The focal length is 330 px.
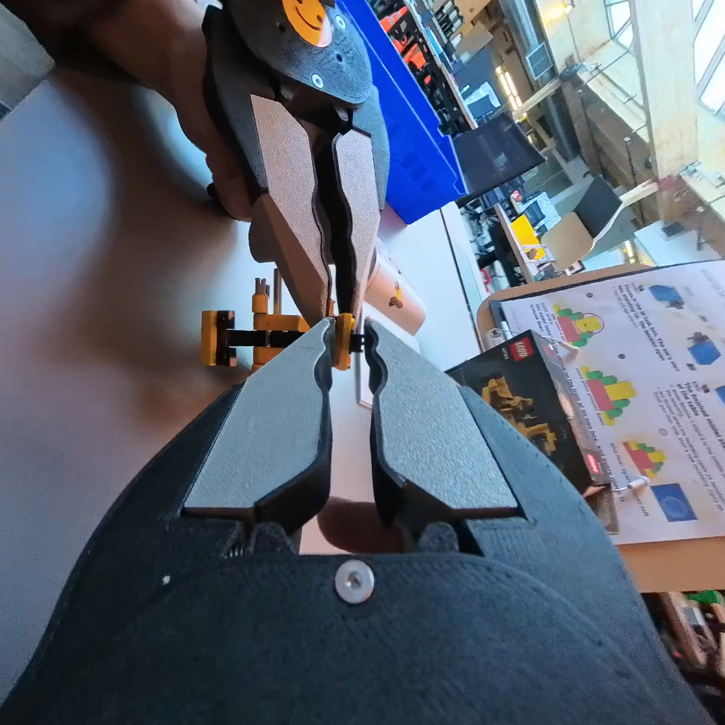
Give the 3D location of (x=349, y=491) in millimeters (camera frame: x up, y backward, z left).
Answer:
(-87, -228, 9)

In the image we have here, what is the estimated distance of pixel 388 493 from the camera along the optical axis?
0.240ft

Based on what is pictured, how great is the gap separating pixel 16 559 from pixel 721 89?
26.299 ft

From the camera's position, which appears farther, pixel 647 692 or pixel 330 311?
pixel 330 311

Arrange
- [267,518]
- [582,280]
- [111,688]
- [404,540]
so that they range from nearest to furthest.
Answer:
[111,688]
[267,518]
[404,540]
[582,280]

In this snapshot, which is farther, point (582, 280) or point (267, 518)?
point (582, 280)

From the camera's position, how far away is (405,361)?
107mm

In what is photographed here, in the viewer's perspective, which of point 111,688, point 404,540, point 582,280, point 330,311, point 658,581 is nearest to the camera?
point 111,688

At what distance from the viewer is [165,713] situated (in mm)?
39

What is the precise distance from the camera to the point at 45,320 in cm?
13.2

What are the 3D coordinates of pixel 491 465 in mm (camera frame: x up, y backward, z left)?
(-22, -74, -28)

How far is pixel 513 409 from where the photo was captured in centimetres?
32.2

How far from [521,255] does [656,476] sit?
1.982 metres

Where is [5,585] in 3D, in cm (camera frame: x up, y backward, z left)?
(-6.9, -10.2, 11.1)

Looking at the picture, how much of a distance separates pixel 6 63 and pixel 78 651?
147.8 centimetres

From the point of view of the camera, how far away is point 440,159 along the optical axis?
0.457 meters

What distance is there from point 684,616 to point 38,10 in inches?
78.25

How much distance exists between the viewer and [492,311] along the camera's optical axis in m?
0.439

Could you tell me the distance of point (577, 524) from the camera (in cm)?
6.4

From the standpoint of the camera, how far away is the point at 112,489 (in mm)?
130

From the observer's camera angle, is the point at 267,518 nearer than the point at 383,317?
Yes

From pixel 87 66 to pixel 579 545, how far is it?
0.318 metres
